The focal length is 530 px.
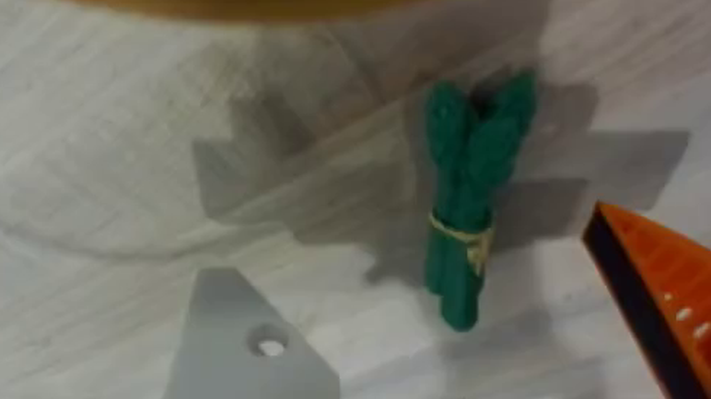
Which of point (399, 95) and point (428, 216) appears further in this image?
point (428, 216)

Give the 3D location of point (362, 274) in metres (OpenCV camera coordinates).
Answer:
(0.003, 0.032, 0.220)

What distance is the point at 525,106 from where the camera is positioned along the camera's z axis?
0.16 metres

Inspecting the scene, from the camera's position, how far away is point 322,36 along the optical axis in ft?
0.53

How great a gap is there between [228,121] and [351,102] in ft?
0.14

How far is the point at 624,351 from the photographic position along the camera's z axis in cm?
26.6

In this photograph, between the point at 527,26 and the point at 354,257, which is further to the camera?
the point at 354,257

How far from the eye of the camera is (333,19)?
0.16 metres

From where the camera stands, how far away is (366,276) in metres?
0.22

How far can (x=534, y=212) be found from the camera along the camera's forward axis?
8.33 inches

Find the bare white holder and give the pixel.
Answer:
(244, 367)

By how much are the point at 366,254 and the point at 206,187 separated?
6.8 cm

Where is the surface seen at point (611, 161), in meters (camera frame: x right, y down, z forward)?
(0.095, -0.014, 0.202)

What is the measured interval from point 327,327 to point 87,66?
0.461 feet

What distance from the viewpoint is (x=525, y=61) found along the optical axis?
175 mm

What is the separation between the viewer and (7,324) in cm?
21.3

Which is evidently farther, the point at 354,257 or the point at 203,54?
the point at 354,257

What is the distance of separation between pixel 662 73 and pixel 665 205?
2.31 inches
